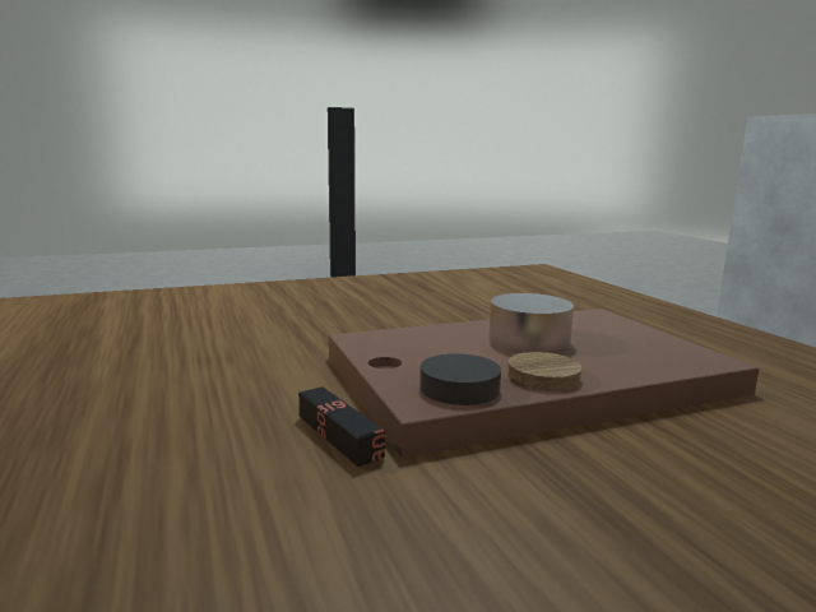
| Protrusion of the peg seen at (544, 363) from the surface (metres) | 0.007 m |
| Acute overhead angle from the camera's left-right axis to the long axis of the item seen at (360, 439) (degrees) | 55° |
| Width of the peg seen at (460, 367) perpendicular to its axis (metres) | 0.037 m |
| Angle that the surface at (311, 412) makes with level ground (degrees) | 89° |
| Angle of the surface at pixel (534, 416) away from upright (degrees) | 0° |
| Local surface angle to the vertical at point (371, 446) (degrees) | 0° |
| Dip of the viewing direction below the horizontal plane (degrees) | 15° |
